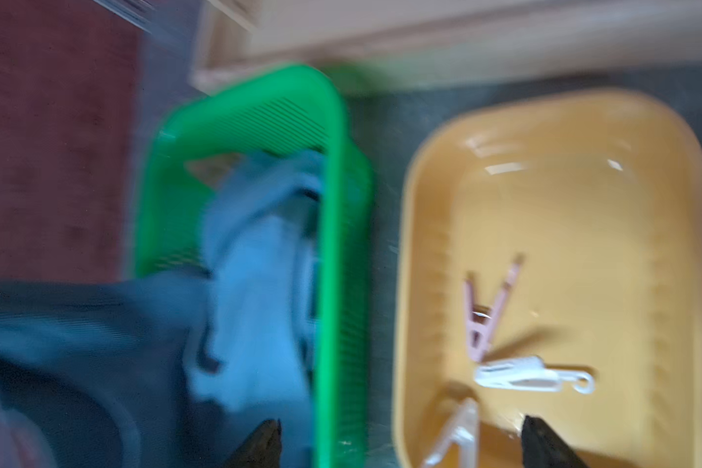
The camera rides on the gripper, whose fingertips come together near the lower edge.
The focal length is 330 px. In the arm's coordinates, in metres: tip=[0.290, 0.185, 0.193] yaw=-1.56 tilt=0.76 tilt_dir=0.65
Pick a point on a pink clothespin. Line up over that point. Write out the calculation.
Pink clothespin: at (479, 323)
Spot straight below the gripper: (516, 352)
Error right in the picture ≈ -0.025 m
Error up in the picture ≈ 0.020 m
Picture right, in the arm's axes = (cos(yaw), sin(yaw)) = (cos(-1.56), sin(-1.56)) = (0.011, -1.000)
Picture up, in the arm's axes = (-sin(yaw), cos(yaw)) = (1.000, 0.011)
Move = error right · picture right + error up · picture up = -0.025 · (0.011, -1.000) + 0.020 · (1.000, 0.011) = (0.020, 0.025) m
New position = tip + move = (0.290, 0.185) + (0.020, 0.025) = (0.310, 0.210) m
Distance to move = √(0.020² + 0.025²) = 0.032 m
Lined up before the move (within 0.02 m)? 0.032 ≥ 0.02, so no
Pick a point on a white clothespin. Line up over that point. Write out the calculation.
White clothespin: at (522, 372)
Spot straight below the gripper: (516, 352)
Error right in the picture ≈ 0.006 m
Error up in the picture ≈ -0.011 m
Picture right, in the arm's axes = (cos(yaw), sin(yaw)) = (cos(-1.56), sin(-1.56)) = (0.011, -1.000)
Picture up, in the arm's axes = (-sin(yaw), cos(yaw)) = (1.000, 0.011)
Move = error right · picture right + error up · picture up = 0.006 · (0.011, -1.000) + (-0.011) · (1.000, 0.011) = (-0.011, -0.006) m
New position = tip + move = (0.290, 0.185) + (-0.011, -0.006) = (0.279, 0.179) m
Distance to move = √((-0.011)² + (-0.006)²) = 0.013 m
Lined up before the move (within 0.02 m)? 0.013 < 0.02, so yes
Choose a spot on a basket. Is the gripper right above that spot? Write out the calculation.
Basket: at (280, 114)
Spot straight below the gripper: (516, 352)
Error right in the picture ≈ -0.188 m
Error up in the picture ≈ 0.193 m
Picture right, in the arm's axes = (cos(yaw), sin(yaw)) = (cos(-1.56), sin(-1.56)) = (0.011, -1.000)
Picture up, in the arm's axes = (-sin(yaw), cos(yaw)) = (1.000, 0.011)
Move = error right · picture right + error up · picture up = -0.188 · (0.011, -1.000) + 0.193 · (1.000, 0.011) = (0.191, 0.190) m
New position = tip + move = (0.290, 0.185) + (0.191, 0.190) = (0.481, 0.375) m
Distance to move = √(0.191² + 0.190²) = 0.269 m
Lined up (within 0.02 m)? 0.269 ≥ 0.02, so no
